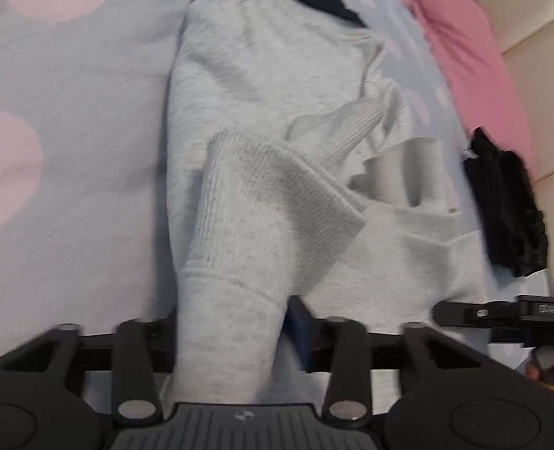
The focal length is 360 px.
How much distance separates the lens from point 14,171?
139 millimetres

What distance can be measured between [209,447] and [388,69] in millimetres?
567

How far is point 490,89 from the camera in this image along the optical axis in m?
0.79

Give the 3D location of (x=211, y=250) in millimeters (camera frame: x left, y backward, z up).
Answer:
(23, -125, -9)

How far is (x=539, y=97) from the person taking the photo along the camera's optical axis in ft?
3.00

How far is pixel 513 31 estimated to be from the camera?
97.0 centimetres

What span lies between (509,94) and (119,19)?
1029mm

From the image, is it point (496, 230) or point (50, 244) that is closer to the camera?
point (50, 244)

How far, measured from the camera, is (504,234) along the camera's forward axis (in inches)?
18.82

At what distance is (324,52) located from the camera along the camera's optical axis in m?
0.34

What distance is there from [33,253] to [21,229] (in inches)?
0.51

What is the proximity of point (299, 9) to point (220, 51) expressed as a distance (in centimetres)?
18.5

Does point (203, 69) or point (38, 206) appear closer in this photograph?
point (38, 206)

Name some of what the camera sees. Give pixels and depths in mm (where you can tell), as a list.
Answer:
- grey bedspread [0,66]: 144 mm
- light grey sweatshirt [255,90]
- pink pillow [468,57]: 819 mm
- beige padded headboard [531,9]

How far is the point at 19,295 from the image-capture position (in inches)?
4.98

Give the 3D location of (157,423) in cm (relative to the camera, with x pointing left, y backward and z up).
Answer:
(2.1, -5.7, -3.7)

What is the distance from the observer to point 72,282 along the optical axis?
0.474 ft

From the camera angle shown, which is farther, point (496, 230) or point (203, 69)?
point (496, 230)
